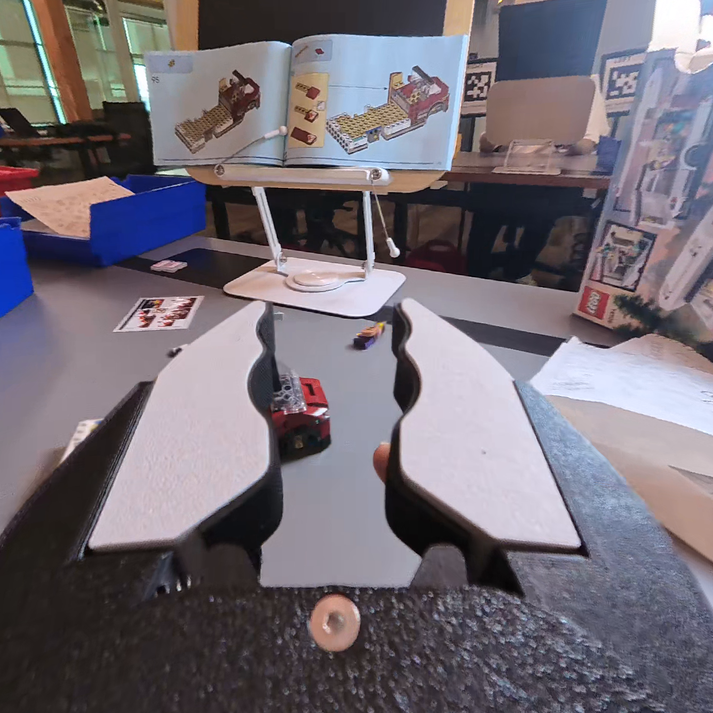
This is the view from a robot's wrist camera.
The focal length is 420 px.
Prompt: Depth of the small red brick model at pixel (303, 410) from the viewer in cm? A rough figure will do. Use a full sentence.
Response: The distance between the lens and the small red brick model at pixel (303, 410) is 29 centimeters.

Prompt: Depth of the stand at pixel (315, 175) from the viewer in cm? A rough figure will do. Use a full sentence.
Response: The distance between the lens and the stand at pixel (315, 175) is 45 centimeters.

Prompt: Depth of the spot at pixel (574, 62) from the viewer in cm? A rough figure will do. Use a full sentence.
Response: The distance between the lens and the spot at pixel (574, 62) is 133 centimeters.

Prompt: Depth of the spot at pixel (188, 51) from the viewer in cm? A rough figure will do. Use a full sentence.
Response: The distance between the lens and the spot at pixel (188, 51) is 45 centimeters.

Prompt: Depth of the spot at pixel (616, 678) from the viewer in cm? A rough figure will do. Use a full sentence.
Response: The distance between the lens and the spot at pixel (616, 678) is 5 centimeters.

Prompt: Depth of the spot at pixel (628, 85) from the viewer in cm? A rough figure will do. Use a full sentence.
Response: The distance between the lens and the spot at pixel (628, 85) is 220 centimeters.

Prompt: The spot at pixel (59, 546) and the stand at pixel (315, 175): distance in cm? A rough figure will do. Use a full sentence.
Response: The estimated distance from the stand at pixel (315, 175) to the spot at pixel (59, 546) is 45 centimeters.

